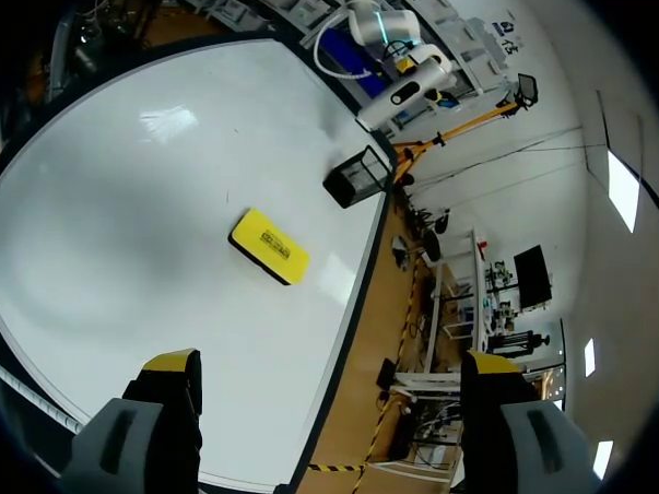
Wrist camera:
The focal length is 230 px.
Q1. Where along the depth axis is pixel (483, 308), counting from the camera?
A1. Maybe 158.8 centimeters.

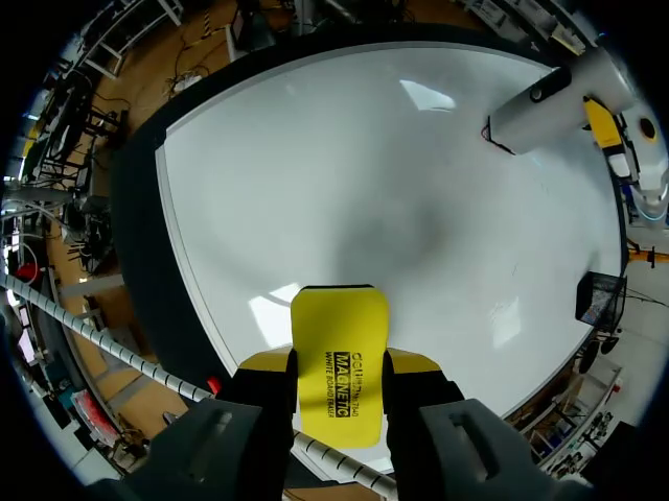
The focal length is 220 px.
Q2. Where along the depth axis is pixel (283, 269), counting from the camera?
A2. Maybe 19.3 centimeters.

